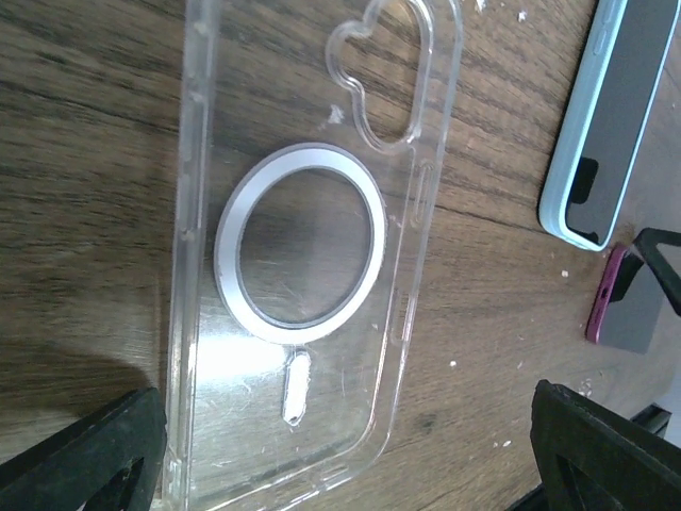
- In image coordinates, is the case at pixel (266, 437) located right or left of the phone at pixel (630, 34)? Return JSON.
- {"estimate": "left"}
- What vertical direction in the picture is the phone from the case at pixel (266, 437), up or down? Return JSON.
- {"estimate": "up"}
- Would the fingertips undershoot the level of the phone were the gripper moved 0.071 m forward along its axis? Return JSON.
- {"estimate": true}
